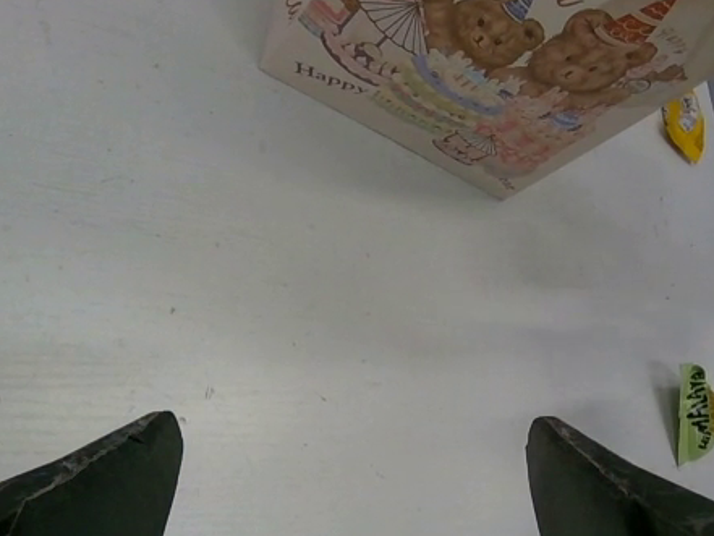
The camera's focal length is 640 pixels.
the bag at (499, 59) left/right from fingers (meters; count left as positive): -0.071
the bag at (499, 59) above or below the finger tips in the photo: above
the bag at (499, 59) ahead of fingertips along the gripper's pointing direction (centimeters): 25.8
